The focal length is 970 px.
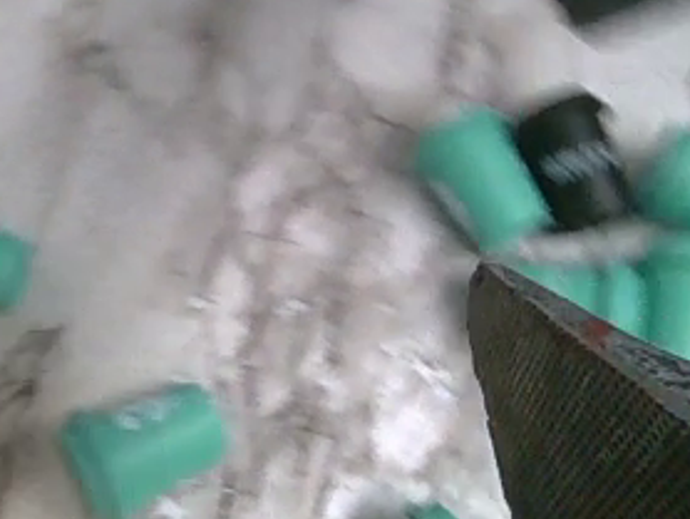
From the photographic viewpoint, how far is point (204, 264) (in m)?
0.331

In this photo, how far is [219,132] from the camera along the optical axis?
35.5 cm

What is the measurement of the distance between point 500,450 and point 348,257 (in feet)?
0.641

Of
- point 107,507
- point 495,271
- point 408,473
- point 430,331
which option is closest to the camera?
point 495,271

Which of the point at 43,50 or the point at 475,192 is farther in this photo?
the point at 43,50

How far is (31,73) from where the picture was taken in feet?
1.192

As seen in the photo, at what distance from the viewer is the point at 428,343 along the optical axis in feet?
1.051

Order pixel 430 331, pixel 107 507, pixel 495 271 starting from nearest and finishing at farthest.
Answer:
pixel 495 271 < pixel 107 507 < pixel 430 331

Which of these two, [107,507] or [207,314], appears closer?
[107,507]

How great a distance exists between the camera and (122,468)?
0.269 m

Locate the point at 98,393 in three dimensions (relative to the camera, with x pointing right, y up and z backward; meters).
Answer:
(-0.079, -0.043, -0.308)

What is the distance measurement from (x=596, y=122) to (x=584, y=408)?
9.36 inches

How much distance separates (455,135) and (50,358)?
15.2 centimetres

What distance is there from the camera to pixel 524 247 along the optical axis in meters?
0.335

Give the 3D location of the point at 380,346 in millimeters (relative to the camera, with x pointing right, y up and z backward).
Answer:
(10, -27, -319)

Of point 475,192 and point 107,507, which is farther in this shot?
point 475,192

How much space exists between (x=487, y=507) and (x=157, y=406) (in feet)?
0.331

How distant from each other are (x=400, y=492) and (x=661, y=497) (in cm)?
21.1

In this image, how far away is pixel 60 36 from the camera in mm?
372

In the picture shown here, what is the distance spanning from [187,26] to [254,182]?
3.07 inches

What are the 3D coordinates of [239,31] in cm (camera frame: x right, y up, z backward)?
(-4.2, 9.0, -37.7)

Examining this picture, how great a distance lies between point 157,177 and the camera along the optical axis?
13.57 inches

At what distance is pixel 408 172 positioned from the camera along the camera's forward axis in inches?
13.85
